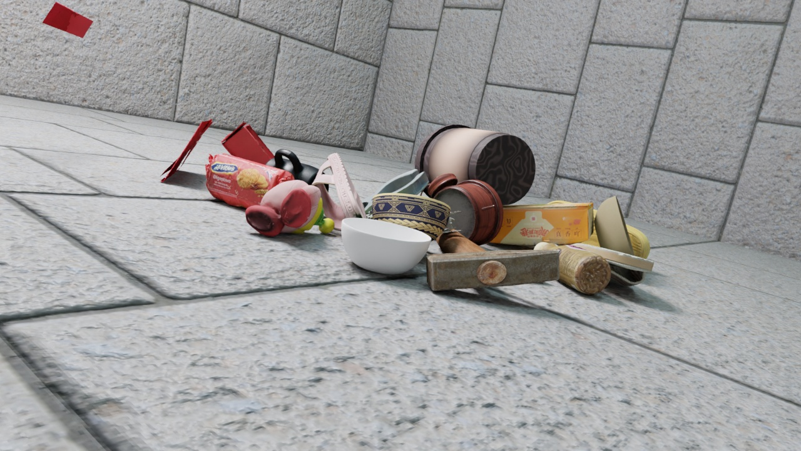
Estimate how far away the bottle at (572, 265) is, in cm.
88.9
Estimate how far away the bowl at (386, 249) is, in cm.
72.2
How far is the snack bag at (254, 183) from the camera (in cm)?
93.4
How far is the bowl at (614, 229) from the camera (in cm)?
108.5
